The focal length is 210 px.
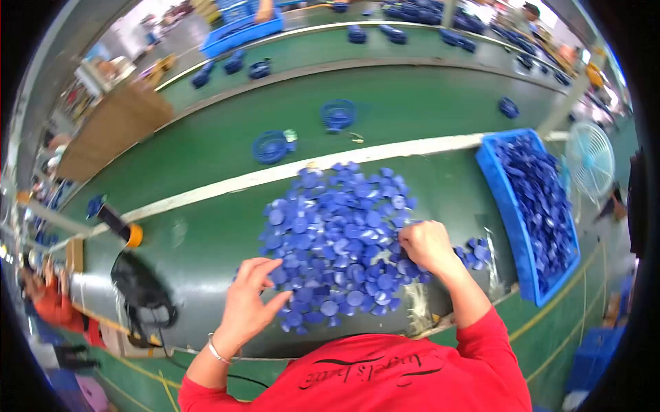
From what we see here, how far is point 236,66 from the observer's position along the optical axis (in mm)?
663

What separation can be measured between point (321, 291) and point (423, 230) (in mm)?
215

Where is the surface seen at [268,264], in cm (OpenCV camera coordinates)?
(-8.3, 9.2, 30.8)

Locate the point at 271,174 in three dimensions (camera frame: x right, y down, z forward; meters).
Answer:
(-0.114, -0.068, 0.464)

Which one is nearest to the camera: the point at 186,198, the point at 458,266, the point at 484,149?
the point at 458,266

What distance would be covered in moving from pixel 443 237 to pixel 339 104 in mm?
404

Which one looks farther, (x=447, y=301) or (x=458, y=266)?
(x=447, y=301)

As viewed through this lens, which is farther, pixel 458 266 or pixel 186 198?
pixel 186 198

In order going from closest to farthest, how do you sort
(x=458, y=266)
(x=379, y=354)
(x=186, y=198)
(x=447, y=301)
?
(x=379, y=354), (x=458, y=266), (x=447, y=301), (x=186, y=198)

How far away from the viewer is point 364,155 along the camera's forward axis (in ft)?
1.557

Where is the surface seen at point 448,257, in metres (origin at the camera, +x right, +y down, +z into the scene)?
(0.202, 0.085, 0.289)

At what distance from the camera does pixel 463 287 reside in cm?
27.1

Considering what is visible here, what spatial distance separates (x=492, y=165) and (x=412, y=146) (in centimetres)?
20.8

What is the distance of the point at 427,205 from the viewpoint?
424 millimetres

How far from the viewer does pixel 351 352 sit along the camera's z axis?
267mm

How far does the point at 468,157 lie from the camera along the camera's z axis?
0.438 meters

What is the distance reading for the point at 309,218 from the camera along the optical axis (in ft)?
1.339

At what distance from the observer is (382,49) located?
0.659 metres

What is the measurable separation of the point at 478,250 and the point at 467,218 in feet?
0.259

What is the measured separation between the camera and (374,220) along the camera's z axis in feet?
1.294

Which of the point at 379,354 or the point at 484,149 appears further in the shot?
the point at 484,149

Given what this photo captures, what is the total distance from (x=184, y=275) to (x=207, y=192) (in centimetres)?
22.2

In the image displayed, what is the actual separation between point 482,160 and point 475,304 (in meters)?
0.343
